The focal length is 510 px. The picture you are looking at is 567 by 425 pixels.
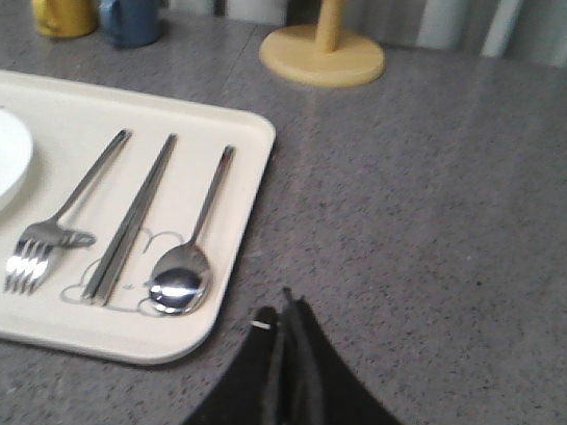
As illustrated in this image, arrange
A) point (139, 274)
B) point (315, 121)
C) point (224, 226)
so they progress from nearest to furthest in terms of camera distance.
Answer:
point (139, 274), point (224, 226), point (315, 121)

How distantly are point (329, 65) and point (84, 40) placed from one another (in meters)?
0.284

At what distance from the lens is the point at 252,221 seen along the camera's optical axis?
38.0cm

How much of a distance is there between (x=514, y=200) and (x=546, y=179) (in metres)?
0.054

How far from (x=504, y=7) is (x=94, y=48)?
49.4cm

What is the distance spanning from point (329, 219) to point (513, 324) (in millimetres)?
141

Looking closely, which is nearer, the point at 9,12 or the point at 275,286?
the point at 275,286

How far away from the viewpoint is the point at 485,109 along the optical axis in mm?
558

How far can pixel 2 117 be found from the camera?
0.418 metres

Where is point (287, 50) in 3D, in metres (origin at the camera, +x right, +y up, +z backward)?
(0.005, 0.189, -0.596)

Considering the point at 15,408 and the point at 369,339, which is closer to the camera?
the point at 15,408

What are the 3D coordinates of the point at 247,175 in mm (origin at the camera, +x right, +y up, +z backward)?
(-30, 31, -420)

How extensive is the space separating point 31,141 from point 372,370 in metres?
0.306

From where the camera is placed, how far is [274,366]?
0.283 feet

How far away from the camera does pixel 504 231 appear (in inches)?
15.75

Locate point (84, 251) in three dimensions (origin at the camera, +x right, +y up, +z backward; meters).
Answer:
(-0.131, -0.026, -0.338)

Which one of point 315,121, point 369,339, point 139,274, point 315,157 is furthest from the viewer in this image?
point 315,121

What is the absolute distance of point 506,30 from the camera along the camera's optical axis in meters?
0.654

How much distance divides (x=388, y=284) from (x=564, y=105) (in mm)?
382

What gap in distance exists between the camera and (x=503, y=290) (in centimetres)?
35.0

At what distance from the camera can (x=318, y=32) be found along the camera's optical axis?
0.594 m

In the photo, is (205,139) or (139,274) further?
(205,139)

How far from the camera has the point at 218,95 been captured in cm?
52.2
